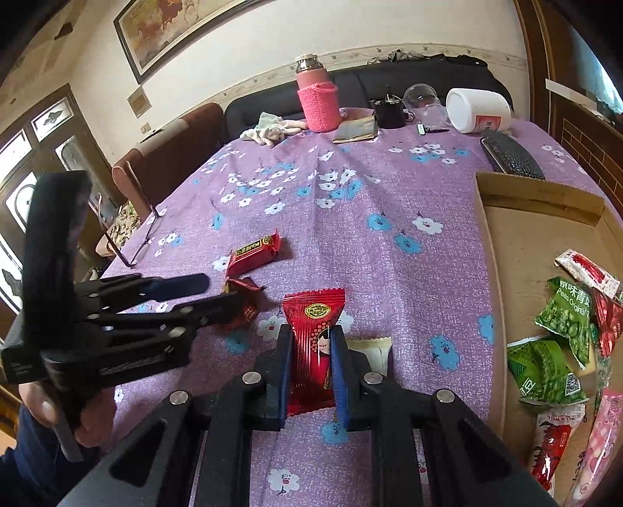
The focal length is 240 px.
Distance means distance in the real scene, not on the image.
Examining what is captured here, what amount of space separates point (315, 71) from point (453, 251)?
1.478 ft

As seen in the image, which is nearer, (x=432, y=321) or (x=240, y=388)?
(x=240, y=388)

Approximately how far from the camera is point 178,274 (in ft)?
0.894

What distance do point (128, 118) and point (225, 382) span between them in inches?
115.92

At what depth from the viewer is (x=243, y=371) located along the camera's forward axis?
164 mm

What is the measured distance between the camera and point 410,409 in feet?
0.202

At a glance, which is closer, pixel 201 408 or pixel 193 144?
pixel 201 408

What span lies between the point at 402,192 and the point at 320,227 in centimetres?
10.1

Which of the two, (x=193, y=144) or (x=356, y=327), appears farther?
(x=193, y=144)

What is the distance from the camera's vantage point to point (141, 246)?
370mm

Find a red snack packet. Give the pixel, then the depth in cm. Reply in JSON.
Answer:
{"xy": [314, 343], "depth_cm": 10.9}

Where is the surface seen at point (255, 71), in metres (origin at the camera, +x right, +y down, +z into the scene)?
(-0.374, -1.416, 1.249)

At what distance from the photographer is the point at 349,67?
1093mm

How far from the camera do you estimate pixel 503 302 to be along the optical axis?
0.426 ft

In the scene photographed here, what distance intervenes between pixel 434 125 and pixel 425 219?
30.1 centimetres

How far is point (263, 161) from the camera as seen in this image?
0.445 meters

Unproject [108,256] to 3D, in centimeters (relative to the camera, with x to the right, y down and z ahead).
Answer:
(-205.2, -13.8, 182.1)

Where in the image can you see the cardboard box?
[541, 203]

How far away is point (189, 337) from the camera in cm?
11.5
